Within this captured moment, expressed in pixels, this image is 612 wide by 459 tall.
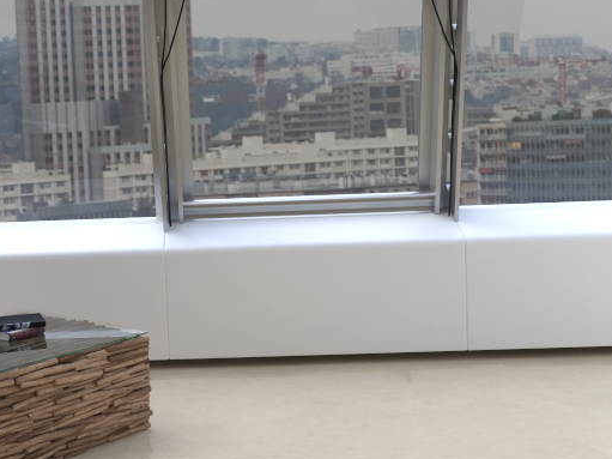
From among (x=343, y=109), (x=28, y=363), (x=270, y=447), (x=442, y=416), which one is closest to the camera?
(x=28, y=363)

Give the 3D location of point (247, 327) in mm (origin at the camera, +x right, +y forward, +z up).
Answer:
(-307, 5538, -507)

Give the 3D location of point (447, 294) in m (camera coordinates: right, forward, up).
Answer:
(0.72, 5.59, -0.33)

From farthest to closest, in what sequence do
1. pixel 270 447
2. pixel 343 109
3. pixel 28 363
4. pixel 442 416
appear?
pixel 343 109
pixel 442 416
pixel 270 447
pixel 28 363

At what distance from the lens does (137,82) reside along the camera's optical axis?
18.5ft

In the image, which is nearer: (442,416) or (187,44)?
(442,416)

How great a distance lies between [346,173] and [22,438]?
2.57 meters

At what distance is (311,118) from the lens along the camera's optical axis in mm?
5788

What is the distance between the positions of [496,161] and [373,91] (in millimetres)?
801

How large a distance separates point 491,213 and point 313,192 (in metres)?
0.96

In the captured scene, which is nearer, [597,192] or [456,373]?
[456,373]

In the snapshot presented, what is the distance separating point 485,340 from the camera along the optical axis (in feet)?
18.5

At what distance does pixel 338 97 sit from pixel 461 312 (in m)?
1.30

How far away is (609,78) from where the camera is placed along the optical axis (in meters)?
5.83

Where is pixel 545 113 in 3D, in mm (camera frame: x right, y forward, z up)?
(1284, 5883, 632)

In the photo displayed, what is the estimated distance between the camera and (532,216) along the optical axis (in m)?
5.80

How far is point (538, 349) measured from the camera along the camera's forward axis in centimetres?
586

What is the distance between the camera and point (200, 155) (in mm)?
5824

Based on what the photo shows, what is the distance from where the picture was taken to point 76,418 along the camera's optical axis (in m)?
4.23

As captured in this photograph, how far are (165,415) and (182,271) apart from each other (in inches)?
36.7

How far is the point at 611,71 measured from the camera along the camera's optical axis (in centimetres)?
582

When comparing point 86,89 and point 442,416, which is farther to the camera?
point 86,89

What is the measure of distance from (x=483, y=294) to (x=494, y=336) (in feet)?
0.74
